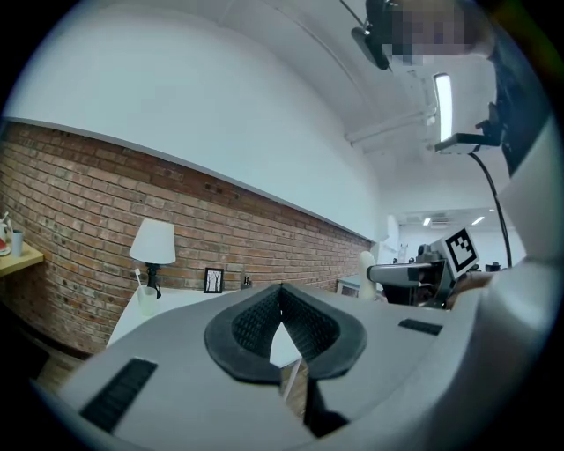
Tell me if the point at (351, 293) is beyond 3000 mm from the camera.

No

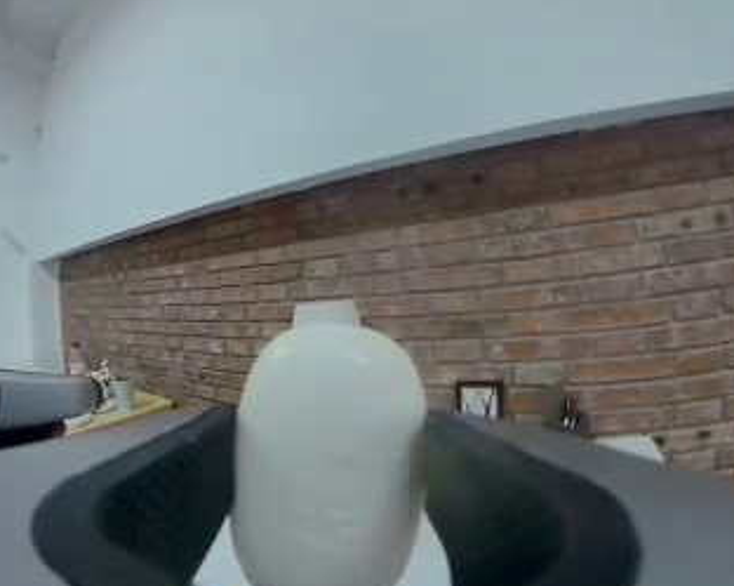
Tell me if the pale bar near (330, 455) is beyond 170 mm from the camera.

No

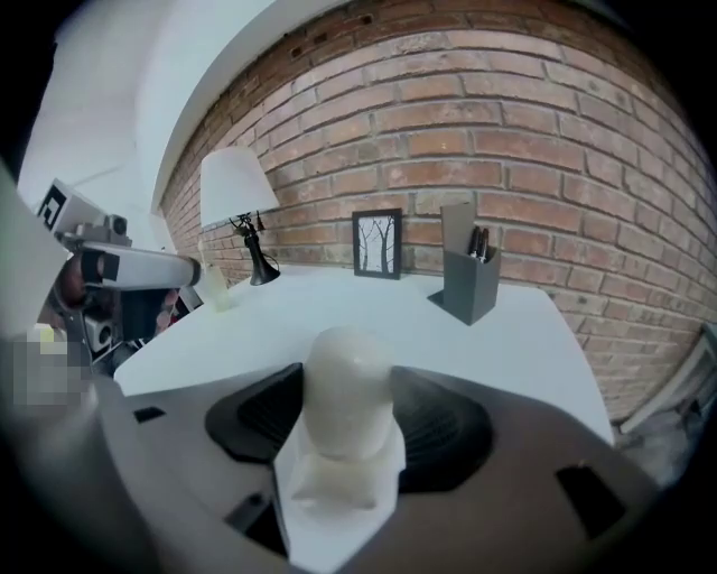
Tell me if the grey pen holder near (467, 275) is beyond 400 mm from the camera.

No

